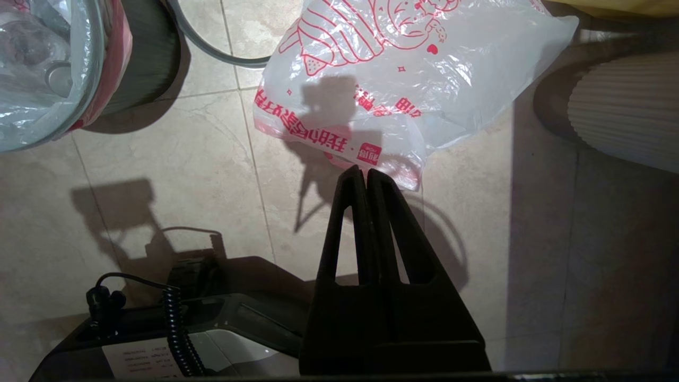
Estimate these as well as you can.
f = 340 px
Which one is deeper in the image, the spot at pixel (429, 220) or the spot at pixel (284, 84)?

the spot at pixel (429, 220)

Tell me how far into the scene the spot at pixel (479, 141) sits, measured from the camera. Use m.

0.639 m

Does the gap between the lens and the spot at pixel (622, 54) exceed 0.5 m? Return a boolean.

true

Check whether the distance from the camera to the spot at pixel (579, 194) is below 1 m. Return a boolean.

true

how far the spot at pixel (579, 194) from the spot at pixel (455, 163)
Use m.

0.271 m

What's the camera's distance to the spot at pixel (455, 163) (m)?

0.649 m

